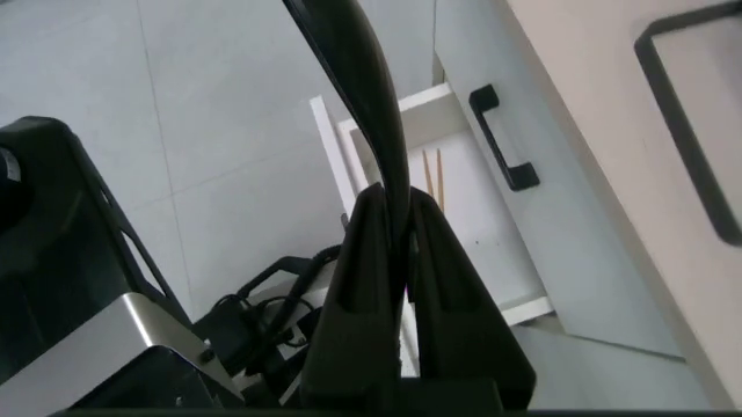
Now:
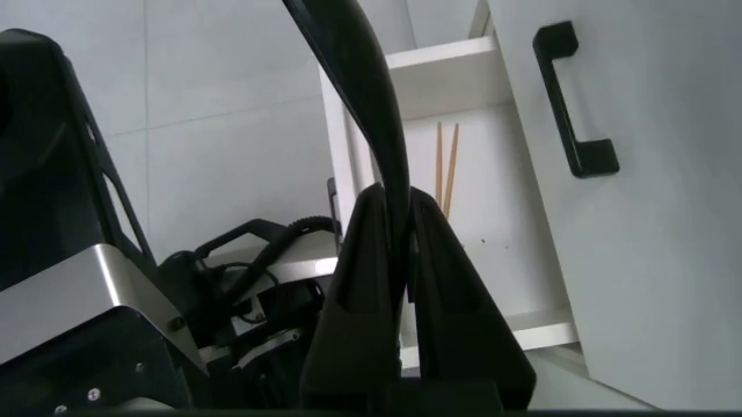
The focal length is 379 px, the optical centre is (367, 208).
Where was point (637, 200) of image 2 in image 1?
[552, 202]
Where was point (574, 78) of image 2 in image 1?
[502, 122]
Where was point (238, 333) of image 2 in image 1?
[285, 358]
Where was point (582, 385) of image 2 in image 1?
[562, 343]
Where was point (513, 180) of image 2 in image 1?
[492, 187]
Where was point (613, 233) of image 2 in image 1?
[548, 225]
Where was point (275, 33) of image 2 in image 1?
[269, 89]
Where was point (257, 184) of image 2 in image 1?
[277, 225]
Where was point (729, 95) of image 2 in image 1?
[569, 140]
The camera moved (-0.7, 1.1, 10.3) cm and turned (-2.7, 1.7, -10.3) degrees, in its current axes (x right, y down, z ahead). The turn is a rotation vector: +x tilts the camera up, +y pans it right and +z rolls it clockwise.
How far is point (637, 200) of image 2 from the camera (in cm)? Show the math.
In image 1: (552, 202)
Lens distortion: small
Corrected for the turn = (552, 202) rotated by (2.7, -1.7, 10.3) degrees = (538, 216)
Disparity in x = 538 - 637 = -99 px
Pixels from centre = 538 - 367 = 171 px
Depth = (focal length * move right - pixels from centre * move ahead) / disparity = (379 * (-0.7) - 171 * 10.3) / (-99) = (-265.3 - 1761.3) / (-99) = -2026.6 / (-99) = 20.5 cm
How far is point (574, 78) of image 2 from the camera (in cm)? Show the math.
In image 1: (502, 122)
Lens distortion: small
Corrected for the turn = (502, 122) rotated by (2.7, -1.7, 10.3) degrees = (506, 129)
Disparity in x = 506 - 574 = -68 px
Pixels from centre = 506 - 367 = 139 px
Depth = (focal length * move right - pixels from centre * move ahead) / disparity = (379 * (-0.7) - 139 * 10.3) / (-68) = (-265.3 - 1431.7) / (-68) = -1697 / (-68) = 25.0 cm
